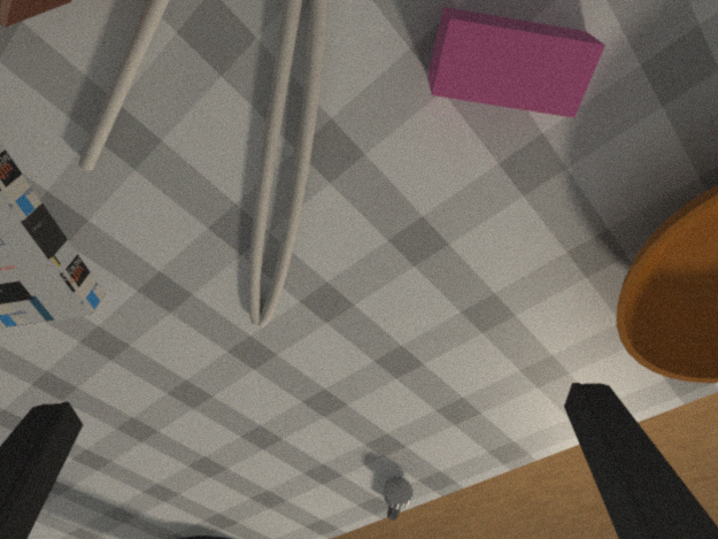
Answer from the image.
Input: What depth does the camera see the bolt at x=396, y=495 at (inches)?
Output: 12.4 in
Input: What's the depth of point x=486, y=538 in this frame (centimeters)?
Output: 216.9 cm
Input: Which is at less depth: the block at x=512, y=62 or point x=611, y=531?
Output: The block at x=512, y=62
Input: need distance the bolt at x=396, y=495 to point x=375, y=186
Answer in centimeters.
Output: 21.6 cm
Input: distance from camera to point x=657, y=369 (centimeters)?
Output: 21.3 cm
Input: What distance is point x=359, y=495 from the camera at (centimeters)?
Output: 34.4 cm
